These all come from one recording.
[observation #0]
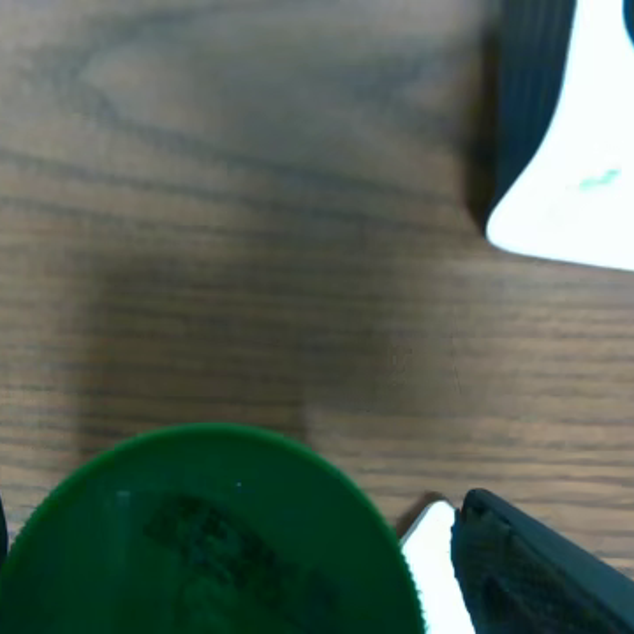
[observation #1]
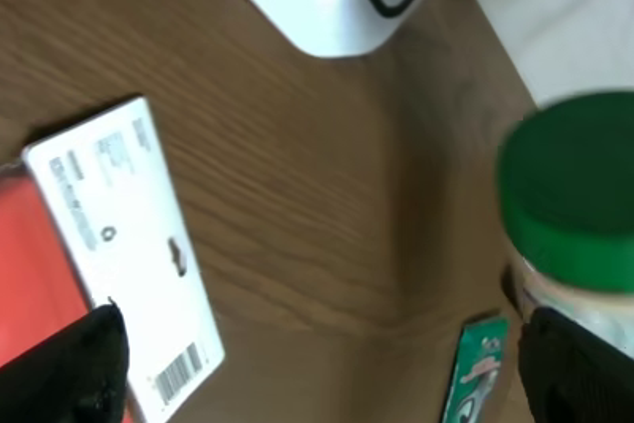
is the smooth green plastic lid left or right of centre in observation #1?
Right
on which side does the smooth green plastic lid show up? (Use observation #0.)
Left
